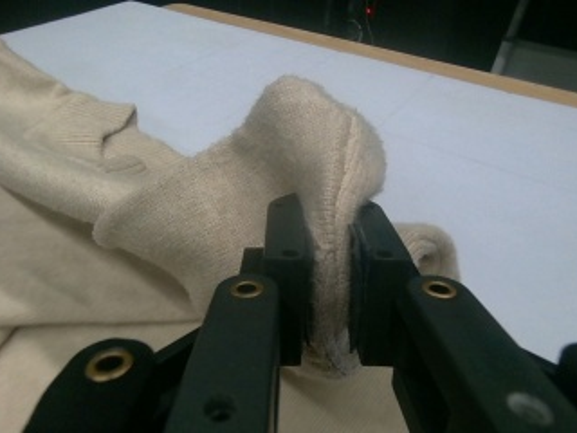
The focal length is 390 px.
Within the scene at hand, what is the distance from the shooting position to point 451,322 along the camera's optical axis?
6.2cm

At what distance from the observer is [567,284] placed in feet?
0.707

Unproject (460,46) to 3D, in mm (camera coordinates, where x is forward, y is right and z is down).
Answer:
(1535, 679, -673)

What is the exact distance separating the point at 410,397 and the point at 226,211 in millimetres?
80

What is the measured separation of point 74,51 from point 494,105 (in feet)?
1.522

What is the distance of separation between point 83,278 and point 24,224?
60mm

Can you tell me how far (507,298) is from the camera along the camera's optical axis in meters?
0.207

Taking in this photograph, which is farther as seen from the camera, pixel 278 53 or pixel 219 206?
pixel 278 53

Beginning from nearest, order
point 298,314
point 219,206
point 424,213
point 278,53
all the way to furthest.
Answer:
1. point 298,314
2. point 219,206
3. point 424,213
4. point 278,53

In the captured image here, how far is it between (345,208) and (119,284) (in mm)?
151

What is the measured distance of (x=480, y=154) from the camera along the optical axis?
1.021 ft

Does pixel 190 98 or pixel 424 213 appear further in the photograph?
pixel 190 98

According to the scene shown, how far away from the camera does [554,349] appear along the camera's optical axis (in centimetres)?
18.6

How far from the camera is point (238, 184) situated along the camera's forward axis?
0.434 ft

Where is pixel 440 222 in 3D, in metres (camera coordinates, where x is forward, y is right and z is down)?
(0.248, 0.096, 0.004)

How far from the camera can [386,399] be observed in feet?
0.526

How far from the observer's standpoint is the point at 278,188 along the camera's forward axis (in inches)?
4.96
